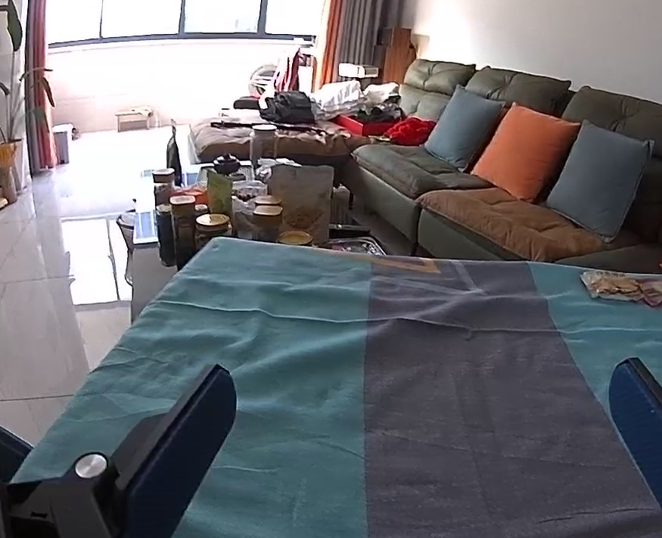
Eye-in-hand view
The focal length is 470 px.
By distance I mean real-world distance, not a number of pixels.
[request] What's the as-the-crow-flies distance from the spot at (54, 171) to the spot at (637, 267)? Roughly is fine.
[reply] 4.0 m
[request] What's the as-the-crow-flies distance from the spot at (442, 140) to the spot at (526, 514)? Roughly is fine.
[reply] 2.4 m
[request] What's the as-the-crow-flies distance from the spot at (519, 305) to the spot at (325, 150)? Roughly is fine.
[reply] 2.3 m
[request] Range to the spot at (526, 514)? Roughly is fine.
[reply] 0.2 m
